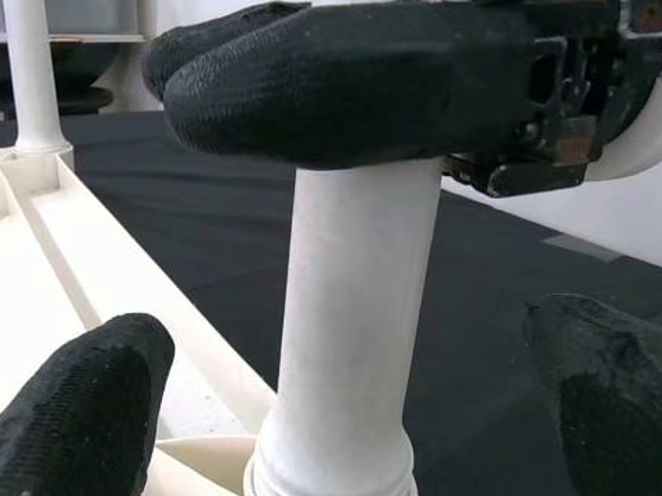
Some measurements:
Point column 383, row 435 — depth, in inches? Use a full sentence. The distance between the lens and point column 383, row 435 is 6.3 inches.
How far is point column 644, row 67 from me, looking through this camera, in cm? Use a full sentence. The camera sees point column 644, row 67 at a depth of 12.0 centimetres.
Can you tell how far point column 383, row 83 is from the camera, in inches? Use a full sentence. The distance between the lens and point column 383, row 83 is 3.5 inches.
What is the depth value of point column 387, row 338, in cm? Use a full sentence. Point column 387, row 338 lies at roughly 14.8 centimetres from the camera.
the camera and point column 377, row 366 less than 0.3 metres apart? Yes
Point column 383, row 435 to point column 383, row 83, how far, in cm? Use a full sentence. The direct distance between point column 383, row 435 and point column 383, row 83 works out to 10.6 centimetres.
